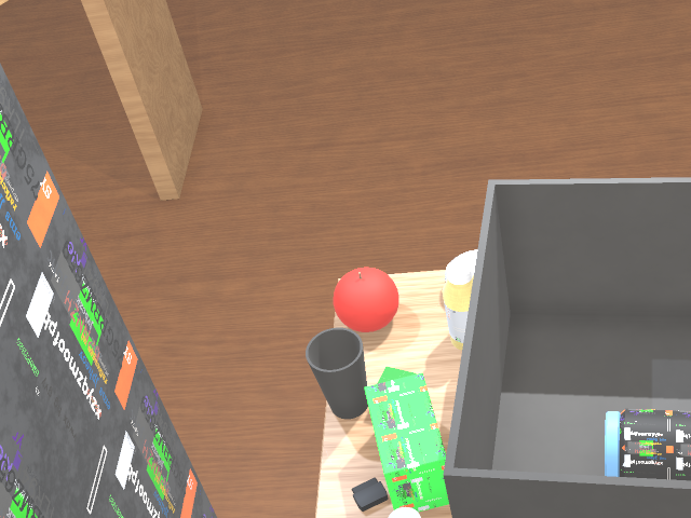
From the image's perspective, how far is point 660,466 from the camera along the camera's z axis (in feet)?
3.704

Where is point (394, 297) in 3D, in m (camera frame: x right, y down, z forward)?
(0.062, 0.048, 1.391)

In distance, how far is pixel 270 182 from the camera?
2.732m

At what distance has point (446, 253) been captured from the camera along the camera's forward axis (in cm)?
244.2

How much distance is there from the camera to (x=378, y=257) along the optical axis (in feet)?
8.110

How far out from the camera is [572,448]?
1.238 m

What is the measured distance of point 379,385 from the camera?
1249mm

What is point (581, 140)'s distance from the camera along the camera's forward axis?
263.0 cm

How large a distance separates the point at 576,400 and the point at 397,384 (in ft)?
0.701

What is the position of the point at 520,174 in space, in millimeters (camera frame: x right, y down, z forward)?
(410, -198, 2584)

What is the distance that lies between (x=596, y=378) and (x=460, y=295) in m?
0.187

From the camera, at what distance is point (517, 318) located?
139.0 centimetres

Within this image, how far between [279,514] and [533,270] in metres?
0.905

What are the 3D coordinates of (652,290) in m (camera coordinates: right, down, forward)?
(0.368, 0.038, 1.322)

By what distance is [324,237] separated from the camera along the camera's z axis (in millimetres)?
2551

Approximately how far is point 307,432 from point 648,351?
97.5 centimetres
